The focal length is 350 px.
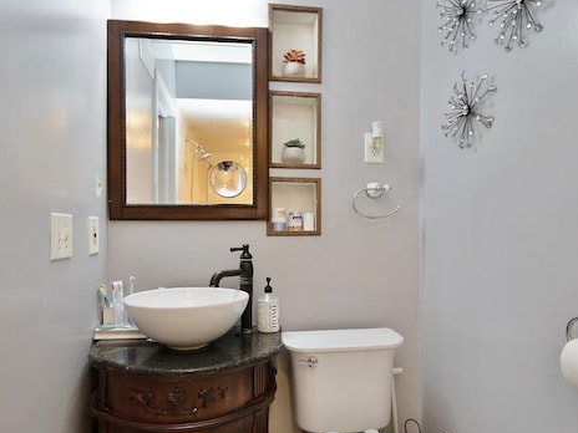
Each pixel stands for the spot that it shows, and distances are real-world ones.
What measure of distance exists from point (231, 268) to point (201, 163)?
461 millimetres

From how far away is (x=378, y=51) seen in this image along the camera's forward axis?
1.62 m

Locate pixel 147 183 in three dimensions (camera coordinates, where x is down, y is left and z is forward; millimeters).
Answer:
(-136, 593, 1455)

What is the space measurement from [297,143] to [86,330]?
1078mm

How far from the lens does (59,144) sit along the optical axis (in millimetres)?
942

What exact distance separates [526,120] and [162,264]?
4.47 ft

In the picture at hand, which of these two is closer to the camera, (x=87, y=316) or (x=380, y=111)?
(x=87, y=316)

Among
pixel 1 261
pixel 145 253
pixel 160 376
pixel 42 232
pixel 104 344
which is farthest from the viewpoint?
pixel 145 253

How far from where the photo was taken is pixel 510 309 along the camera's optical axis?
1081 millimetres

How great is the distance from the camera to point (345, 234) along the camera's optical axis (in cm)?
156

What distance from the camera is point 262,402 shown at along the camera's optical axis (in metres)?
1.11

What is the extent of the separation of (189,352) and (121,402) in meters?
0.24

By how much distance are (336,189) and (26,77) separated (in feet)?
3.73

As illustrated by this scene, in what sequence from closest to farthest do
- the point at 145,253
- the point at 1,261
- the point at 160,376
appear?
the point at 1,261 → the point at 160,376 → the point at 145,253

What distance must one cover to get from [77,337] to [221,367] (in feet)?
1.52

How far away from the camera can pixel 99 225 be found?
4.21 feet

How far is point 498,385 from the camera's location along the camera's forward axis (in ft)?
3.63

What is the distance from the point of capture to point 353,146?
1.59 m

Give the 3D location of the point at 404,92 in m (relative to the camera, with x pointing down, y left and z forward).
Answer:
(-0.56, -0.52, 1.63)

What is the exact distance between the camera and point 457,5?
138 centimetres

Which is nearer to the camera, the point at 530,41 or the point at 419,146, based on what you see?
the point at 530,41

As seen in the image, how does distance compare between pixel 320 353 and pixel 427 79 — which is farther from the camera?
pixel 427 79

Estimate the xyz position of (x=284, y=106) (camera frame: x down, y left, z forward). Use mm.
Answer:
(-492, 23, 1601)
